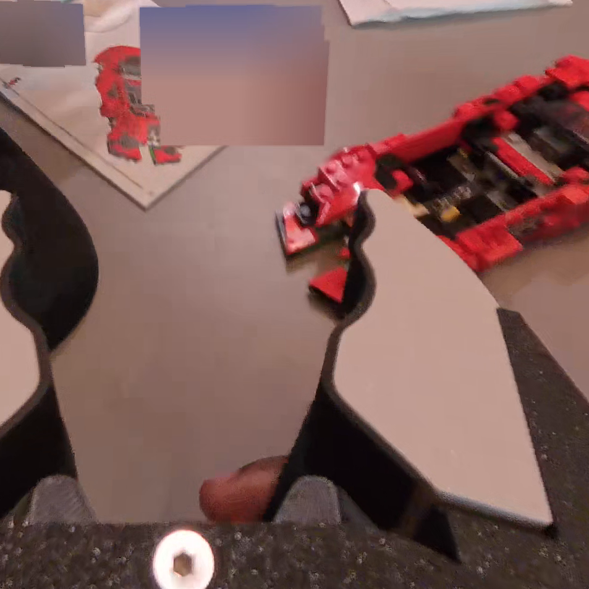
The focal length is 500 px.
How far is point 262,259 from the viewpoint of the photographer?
0.219 meters

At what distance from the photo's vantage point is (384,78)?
28.4 centimetres

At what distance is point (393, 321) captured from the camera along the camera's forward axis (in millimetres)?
90

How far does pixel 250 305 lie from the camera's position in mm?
209

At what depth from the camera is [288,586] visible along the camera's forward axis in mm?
54

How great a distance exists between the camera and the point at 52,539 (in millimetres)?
52

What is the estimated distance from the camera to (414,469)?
0.070 meters

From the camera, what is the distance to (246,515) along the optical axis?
0.172 m
